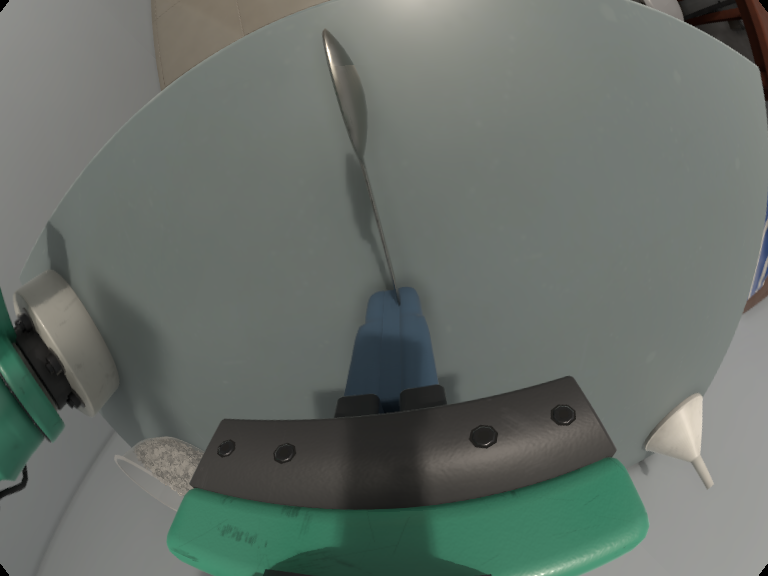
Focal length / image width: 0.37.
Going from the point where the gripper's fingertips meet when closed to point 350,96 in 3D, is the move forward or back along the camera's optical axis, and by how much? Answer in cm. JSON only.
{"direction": "back", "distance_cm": 7.1}

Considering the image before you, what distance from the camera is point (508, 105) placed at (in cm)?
8.3

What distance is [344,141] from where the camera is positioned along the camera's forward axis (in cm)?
9.3

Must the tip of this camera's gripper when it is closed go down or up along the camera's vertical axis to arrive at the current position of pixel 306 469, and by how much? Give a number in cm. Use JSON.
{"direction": "down", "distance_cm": 2.2}

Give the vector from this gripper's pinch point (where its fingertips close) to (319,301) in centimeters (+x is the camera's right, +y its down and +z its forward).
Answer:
(-3.4, -0.2, 0.4)

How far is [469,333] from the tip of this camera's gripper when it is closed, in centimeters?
3.8

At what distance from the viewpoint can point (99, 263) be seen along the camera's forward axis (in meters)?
0.123

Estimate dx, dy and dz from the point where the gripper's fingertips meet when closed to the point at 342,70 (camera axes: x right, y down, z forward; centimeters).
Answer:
(-1.4, -5.3, -7.5)

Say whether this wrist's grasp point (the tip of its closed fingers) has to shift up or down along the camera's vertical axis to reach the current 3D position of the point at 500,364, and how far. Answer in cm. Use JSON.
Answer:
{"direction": "down", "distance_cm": 3.1}

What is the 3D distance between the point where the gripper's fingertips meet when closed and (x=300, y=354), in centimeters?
5.8

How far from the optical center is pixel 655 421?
0.564ft

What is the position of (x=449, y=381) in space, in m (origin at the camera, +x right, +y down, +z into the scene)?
(0.035, 0.049, 0.143)

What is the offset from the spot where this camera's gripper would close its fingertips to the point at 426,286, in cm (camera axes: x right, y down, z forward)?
(1.3, -0.9, -0.3)

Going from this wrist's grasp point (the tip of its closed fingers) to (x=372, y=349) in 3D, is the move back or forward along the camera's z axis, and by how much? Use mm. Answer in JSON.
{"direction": "back", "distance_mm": 40}

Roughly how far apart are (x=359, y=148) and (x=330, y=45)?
2.5 cm

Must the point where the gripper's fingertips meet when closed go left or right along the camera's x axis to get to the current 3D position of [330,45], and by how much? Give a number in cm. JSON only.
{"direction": "left", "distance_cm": 1.6}

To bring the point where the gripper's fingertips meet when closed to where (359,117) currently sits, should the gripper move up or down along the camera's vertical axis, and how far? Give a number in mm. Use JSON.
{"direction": "up", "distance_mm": 46}

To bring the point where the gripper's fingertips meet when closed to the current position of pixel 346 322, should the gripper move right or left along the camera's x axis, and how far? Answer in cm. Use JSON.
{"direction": "left", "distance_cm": 2.2}
